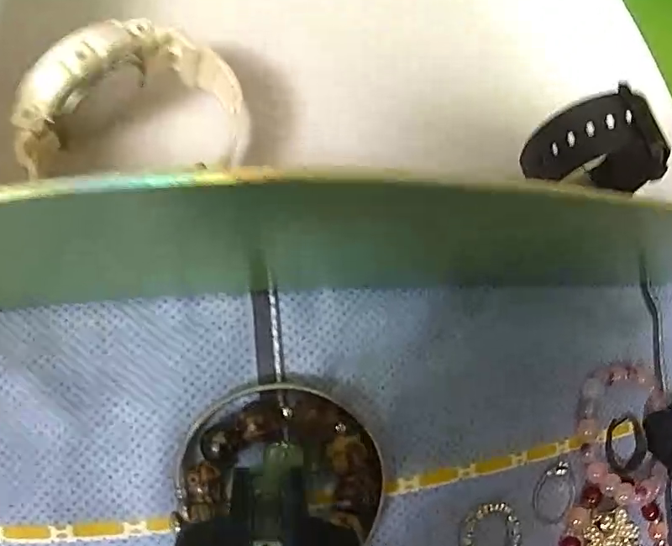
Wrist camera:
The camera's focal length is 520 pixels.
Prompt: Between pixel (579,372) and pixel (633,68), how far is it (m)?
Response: 0.150 m or so.

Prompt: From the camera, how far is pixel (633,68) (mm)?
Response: 206 mm or so.

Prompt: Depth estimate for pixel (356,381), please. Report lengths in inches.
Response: I'd estimate 5.9 in.

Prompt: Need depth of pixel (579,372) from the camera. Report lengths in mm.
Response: Estimated at 173 mm.

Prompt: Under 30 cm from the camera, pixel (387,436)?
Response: yes

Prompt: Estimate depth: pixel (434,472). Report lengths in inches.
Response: It's 5.8 in away.

